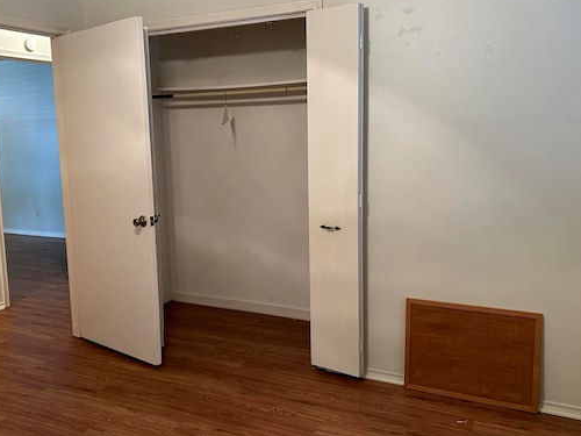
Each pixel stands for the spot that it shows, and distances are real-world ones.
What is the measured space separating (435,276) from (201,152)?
7.21ft

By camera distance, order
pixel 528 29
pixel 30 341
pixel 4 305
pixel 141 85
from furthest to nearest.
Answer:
pixel 4 305 → pixel 30 341 → pixel 141 85 → pixel 528 29

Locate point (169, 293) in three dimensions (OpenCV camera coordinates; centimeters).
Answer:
(-105, 65, 460)

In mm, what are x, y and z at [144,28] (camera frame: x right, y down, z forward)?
(-902, -1171, 3246)

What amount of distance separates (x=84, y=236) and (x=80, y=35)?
4.25ft

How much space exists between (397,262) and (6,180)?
649 centimetres

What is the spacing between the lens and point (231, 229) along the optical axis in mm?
4289

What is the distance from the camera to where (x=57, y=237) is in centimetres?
705

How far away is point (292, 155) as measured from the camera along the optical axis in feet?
13.1

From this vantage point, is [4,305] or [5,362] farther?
[4,305]

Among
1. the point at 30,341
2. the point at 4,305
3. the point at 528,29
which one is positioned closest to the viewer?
the point at 528,29

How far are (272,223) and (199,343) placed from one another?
3.48ft

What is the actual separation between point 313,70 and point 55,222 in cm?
545

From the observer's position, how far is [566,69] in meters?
2.51

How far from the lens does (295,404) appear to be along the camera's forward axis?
9.37 feet

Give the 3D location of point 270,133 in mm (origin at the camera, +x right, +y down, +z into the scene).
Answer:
(-155, -641, 4028)

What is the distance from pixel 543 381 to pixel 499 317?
1.23 ft

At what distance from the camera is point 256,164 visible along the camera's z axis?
412 centimetres

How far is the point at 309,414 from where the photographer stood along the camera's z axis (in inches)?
108

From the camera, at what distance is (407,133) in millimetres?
2840

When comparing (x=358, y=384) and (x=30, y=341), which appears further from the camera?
(x=30, y=341)

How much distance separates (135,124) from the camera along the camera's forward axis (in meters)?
3.10

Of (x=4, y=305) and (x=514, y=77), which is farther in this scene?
(x=4, y=305)
